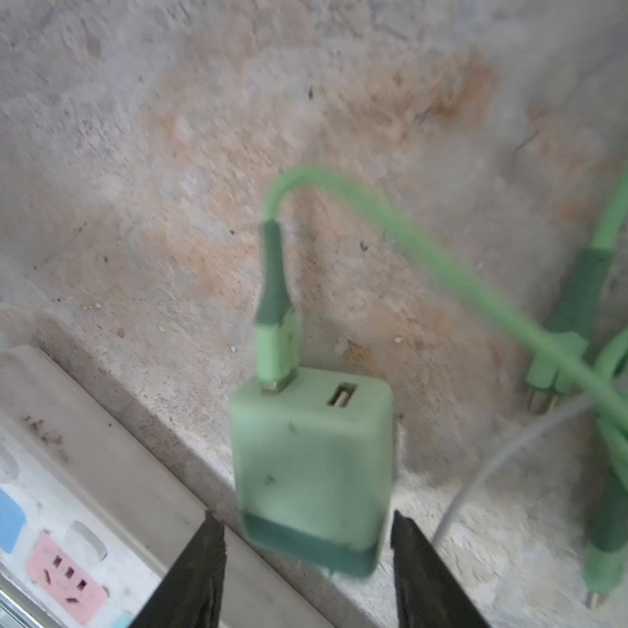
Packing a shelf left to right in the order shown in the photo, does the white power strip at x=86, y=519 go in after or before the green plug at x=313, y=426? before
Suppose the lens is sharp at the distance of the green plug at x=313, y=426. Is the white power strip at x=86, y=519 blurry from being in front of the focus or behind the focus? behind the focus
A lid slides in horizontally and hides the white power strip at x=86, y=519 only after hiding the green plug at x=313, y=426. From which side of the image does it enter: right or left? right
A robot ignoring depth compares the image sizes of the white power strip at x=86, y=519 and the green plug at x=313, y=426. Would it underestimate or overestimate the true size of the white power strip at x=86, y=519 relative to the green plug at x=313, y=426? underestimate
